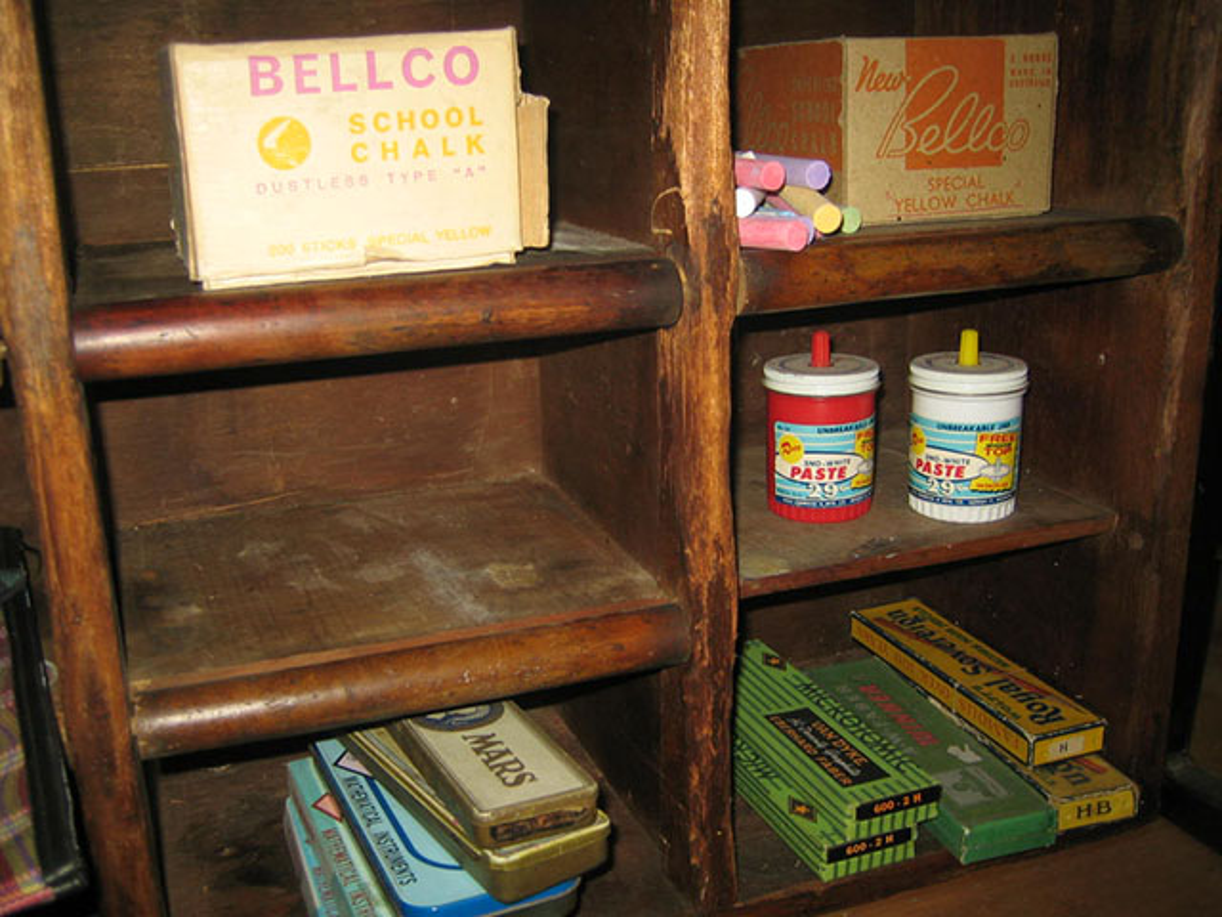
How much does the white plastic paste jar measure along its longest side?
10.3 centimeters
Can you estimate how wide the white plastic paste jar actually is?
6.0 centimeters
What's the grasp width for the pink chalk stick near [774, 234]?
1.5 centimeters
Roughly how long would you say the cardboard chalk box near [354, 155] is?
16.1 centimeters
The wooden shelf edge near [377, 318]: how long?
26.7 centimeters
